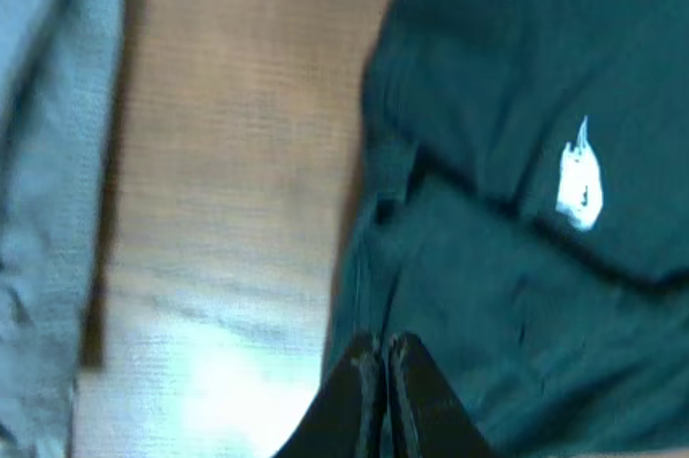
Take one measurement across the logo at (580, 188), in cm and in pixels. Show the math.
Real size ≈ 5.3 cm
Opposite edges: (580, 128), (580, 229)
Size in the image = 229 - 128 = 101 px
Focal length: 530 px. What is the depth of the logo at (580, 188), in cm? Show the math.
Distance from the camera = focal length × real size / size in the image = 530 × 5.3 / 101 = 27.8 cm
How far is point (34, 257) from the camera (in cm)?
20.8
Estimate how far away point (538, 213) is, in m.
0.266
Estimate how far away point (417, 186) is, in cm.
25.7
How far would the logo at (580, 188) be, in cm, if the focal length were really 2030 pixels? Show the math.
Distance from the camera = focal length × real size / size in the image = 2030 × 5.3 / 101 = 106.5 cm
